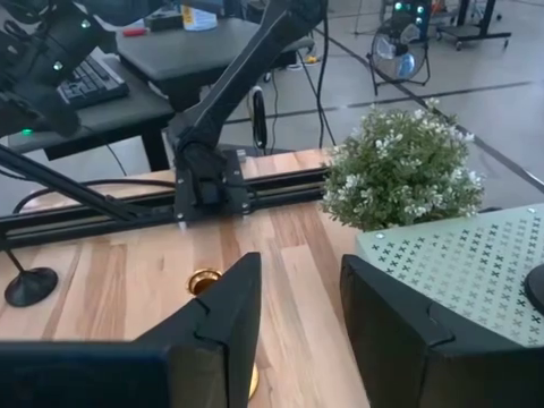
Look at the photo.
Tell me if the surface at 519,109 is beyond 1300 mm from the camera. Yes.
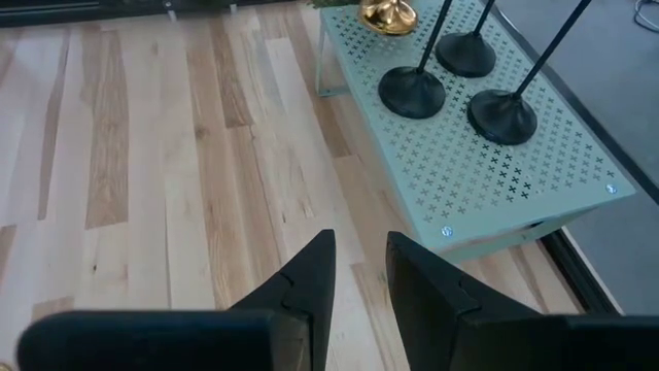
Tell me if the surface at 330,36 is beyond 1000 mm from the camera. No.
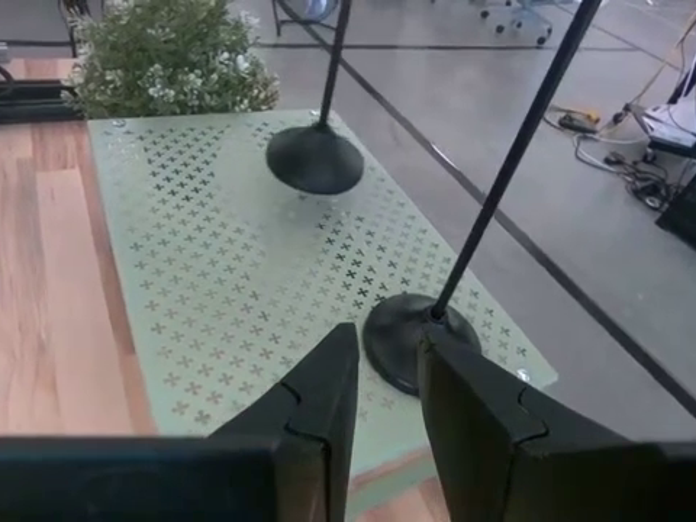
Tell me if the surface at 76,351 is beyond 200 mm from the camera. Yes.
